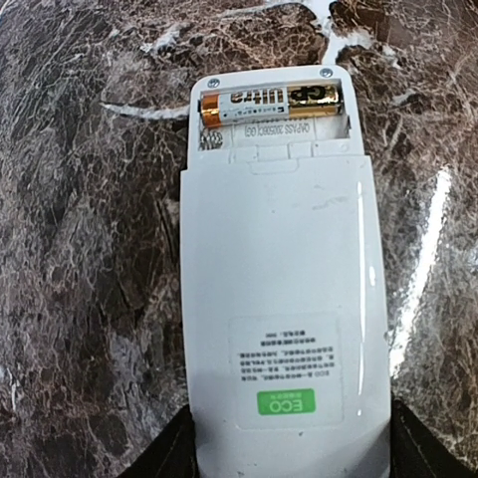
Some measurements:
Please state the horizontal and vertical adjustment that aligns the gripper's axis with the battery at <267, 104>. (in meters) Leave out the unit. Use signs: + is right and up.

(-0.008, 0.085)

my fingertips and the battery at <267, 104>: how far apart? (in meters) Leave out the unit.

0.096

